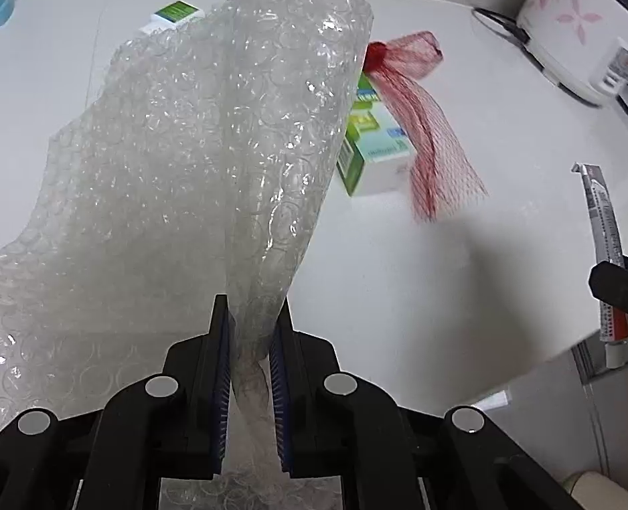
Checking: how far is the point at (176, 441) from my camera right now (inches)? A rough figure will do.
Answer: About 3in from the camera.
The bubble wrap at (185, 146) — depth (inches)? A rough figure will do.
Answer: 6in from the camera.
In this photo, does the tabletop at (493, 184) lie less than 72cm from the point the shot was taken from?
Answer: yes
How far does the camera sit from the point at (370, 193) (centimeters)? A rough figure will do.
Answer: Around 33cm.
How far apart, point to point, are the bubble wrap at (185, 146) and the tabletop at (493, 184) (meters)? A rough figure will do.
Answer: My estimate is 0.34m.
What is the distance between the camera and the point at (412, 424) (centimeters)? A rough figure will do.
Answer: Roughly 8cm.
